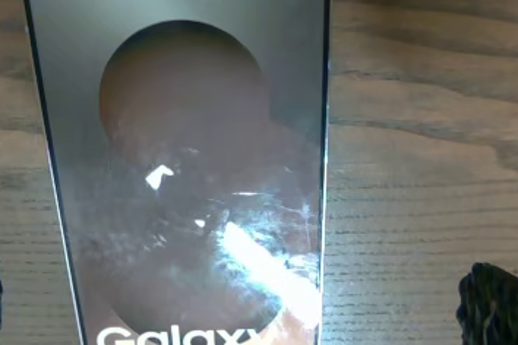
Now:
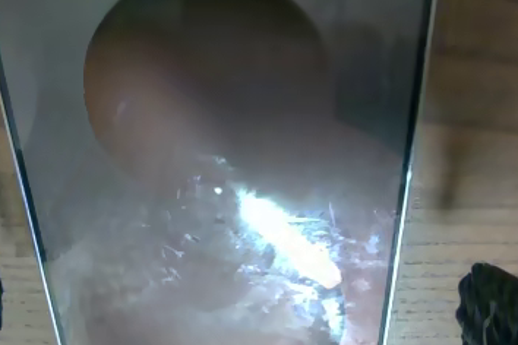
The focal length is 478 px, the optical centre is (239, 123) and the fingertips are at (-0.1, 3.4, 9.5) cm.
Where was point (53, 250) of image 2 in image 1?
[72, 222]
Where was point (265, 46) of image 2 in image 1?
[222, 71]
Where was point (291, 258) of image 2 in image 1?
[247, 224]
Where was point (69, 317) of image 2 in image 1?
[82, 277]
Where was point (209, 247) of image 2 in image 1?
[187, 218]
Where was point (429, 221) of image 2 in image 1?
[349, 198]
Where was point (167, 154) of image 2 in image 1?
[157, 149]
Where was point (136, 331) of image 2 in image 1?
[134, 288]
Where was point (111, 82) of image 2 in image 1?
[118, 99]
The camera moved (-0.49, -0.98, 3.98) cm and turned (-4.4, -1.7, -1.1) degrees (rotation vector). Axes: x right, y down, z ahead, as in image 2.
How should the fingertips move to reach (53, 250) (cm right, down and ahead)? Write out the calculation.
In image 1: (72, 222)
Lens distortion: small
With the camera's turn undone = (72, 222) rotated by (4.4, 1.7, 1.1) degrees = (88, 180)
Shift in y = 180 - 250 = -70 px
Pixels from centre = 180 - 123 = 57 px
Depth = (focal length × move down - pixels from centre × move ahead) / shift = (478 × (-0.98) - 57 × 3.98) / (-70) = (-468.44 - 226.86) / (-70) = -695.3 / (-70) = 9.9 cm
Right of the camera = (x - centre x) × depth / focal length = (53 - 239) × 9.9 / 478 = -3.9 cm
Down from the camera = (y - centre y) × depth / focal length = (250 - 123) × 9.9 / 478 = 2.6 cm
Offset = (right, down, depth) - fingertips = (-3.9, 2.6, 9.9) - (-0.1, 3.4, 9.5) = (-3.8, -0.8, 0.4) cm
Between the fingers? maybe
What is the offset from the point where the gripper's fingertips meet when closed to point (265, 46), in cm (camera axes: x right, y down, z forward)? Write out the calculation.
In image 1: (222, 71)
Lens distortion: small
With the camera's turn undone = (222, 71) rotated by (4.4, 1.7, 1.1) degrees = (237, 33)
Shift in x = 237 - 265 = -28 px
Pixels from centre = 237 - 239 = -2 px
Depth = (focal length × move right - pixels from centre × move ahead) / shift = (478 × (-0.49) - (-2) × 3.98) / (-28) = (-234.22 - (-7.96)) / (-28) = -226.26 / (-28) = 8.1 cm
Right of the camera = (x - centre x) × depth / focal length = (265 - 239) × 8.1 / 478 = 0.4 cm
Down from the camera = (y - centre y) × depth / focal length = (46 - 123) × 8.1 / 478 = -1.3 cm
Offset = (right, down, depth) - fingertips = (0.4, -1.3, 8.1) - (-0.1, 3.4, 9.5) = (0.5, -4.7, -1.4) cm
Between the fingers? no
